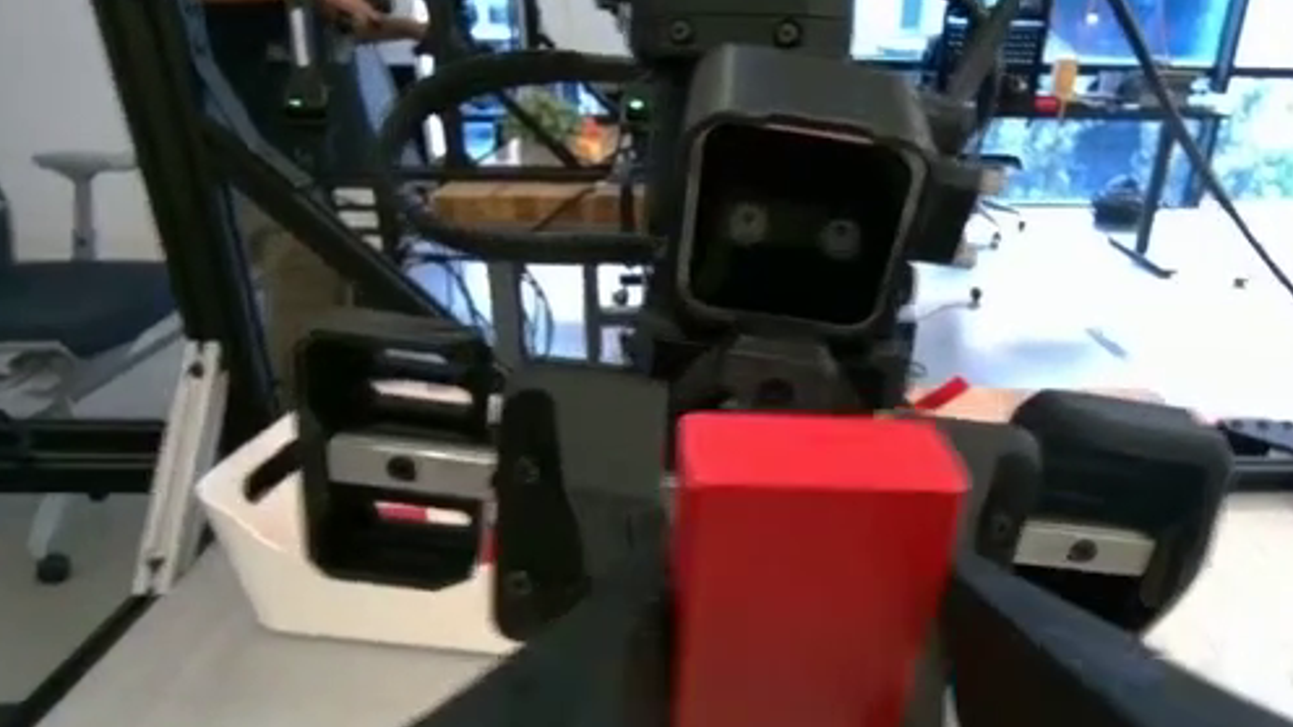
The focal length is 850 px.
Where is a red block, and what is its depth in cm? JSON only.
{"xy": [819, 496], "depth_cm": 9.0}
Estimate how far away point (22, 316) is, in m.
1.735
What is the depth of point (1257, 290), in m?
3.634
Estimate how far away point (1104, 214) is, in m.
4.307
